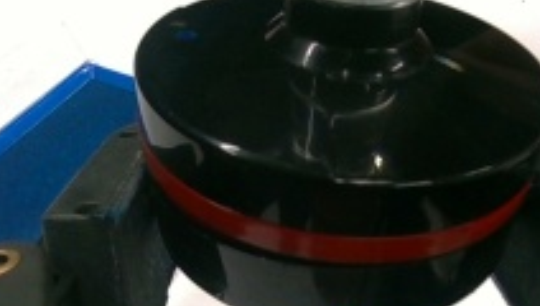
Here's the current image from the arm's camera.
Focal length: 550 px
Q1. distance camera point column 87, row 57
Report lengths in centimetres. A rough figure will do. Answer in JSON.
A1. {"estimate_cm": 33}

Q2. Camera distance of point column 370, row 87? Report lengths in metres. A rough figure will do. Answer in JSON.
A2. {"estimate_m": 0.08}

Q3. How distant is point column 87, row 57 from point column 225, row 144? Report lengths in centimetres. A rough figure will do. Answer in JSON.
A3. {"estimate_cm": 28}

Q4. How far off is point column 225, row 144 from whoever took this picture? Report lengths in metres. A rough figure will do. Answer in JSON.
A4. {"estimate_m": 0.07}

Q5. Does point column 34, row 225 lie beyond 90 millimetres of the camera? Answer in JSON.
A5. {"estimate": true}

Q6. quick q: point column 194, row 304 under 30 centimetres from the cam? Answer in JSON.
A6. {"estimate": true}

